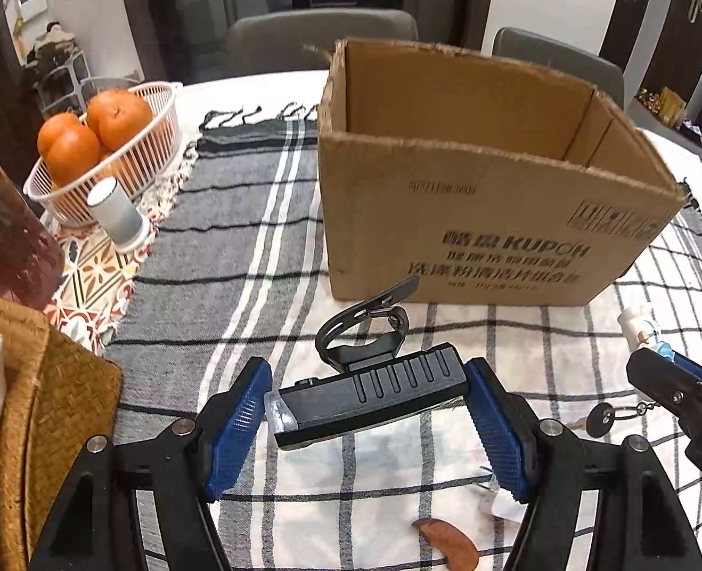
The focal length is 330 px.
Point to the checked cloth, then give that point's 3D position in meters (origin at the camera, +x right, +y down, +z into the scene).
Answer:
(557, 343), at (0.173, 0.050, 0.233)

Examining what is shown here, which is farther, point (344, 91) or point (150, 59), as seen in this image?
point (150, 59)

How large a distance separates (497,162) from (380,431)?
179 mm

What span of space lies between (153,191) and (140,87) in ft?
0.76

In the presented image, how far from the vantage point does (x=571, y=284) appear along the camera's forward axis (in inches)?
8.38

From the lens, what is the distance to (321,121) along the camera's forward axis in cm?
13.3

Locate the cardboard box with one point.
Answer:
(477, 215)

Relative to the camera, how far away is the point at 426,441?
0.662 ft

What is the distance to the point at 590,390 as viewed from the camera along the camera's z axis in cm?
20.9

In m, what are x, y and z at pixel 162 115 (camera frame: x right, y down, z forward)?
(-0.226, -0.198, 0.303)

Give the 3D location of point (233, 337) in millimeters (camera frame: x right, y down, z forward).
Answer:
(-93, 41, 243)

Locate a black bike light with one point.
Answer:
(370, 396)

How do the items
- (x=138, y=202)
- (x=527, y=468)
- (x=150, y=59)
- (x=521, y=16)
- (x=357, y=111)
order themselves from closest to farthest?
(x=527, y=468)
(x=357, y=111)
(x=138, y=202)
(x=521, y=16)
(x=150, y=59)

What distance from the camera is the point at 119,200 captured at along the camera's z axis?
0.25 meters

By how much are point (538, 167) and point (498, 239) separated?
2.22 inches

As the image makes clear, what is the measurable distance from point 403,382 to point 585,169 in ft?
0.43

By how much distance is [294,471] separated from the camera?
19.3cm

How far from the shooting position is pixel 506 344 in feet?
0.77

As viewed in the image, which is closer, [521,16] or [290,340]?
[290,340]

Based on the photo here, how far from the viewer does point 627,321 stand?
0.401 ft
